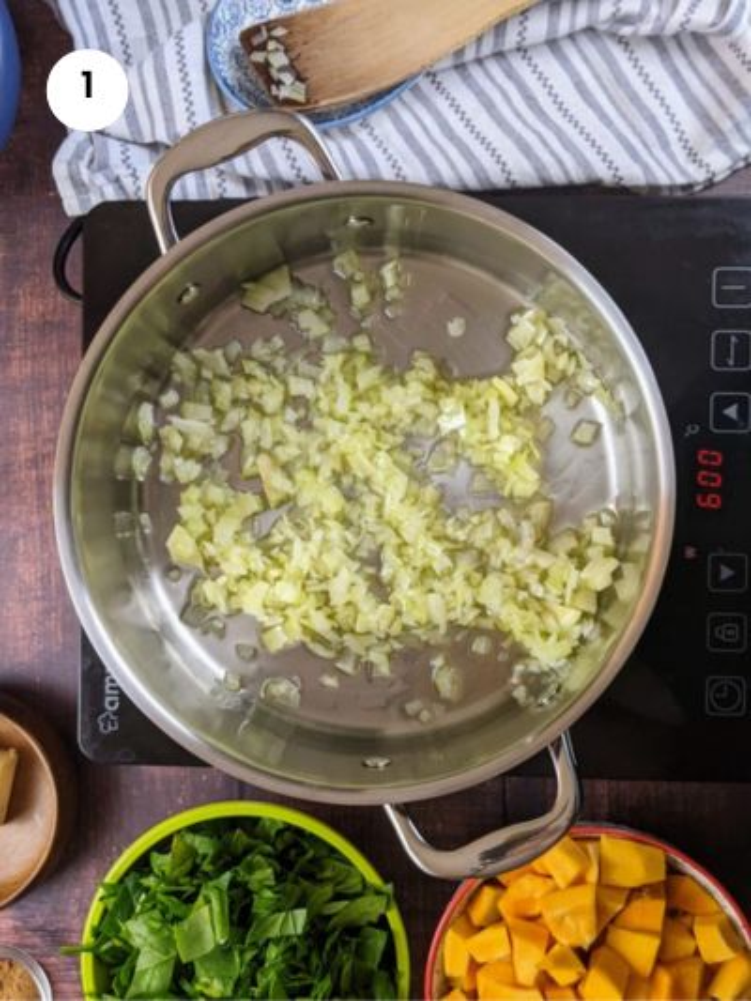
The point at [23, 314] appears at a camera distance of 37.4 inches.
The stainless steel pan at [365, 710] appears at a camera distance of 35.6 inches.
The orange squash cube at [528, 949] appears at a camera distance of 35.1 inches.
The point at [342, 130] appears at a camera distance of 36.4 inches.
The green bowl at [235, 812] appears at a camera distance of 35.5 inches.
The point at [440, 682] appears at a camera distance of 35.5 inches.
